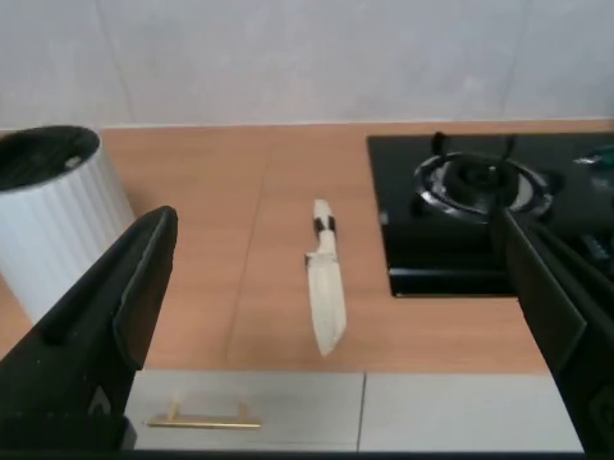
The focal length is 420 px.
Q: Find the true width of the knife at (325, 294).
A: 4.2 cm
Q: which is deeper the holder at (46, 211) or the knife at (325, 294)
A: the knife
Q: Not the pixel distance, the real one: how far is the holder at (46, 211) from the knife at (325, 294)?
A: 30.8 cm
